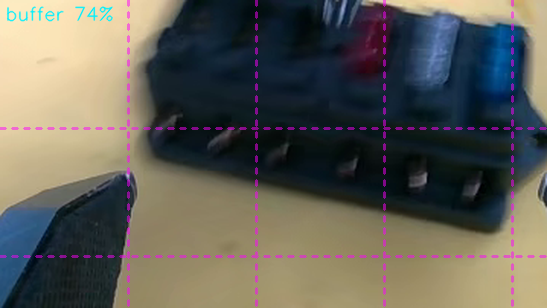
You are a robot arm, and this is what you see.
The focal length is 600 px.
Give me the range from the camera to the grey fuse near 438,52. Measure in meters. 0.147 metres.
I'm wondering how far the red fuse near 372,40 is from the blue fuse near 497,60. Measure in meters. 0.030 metres.
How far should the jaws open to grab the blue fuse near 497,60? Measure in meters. 0.011 metres.
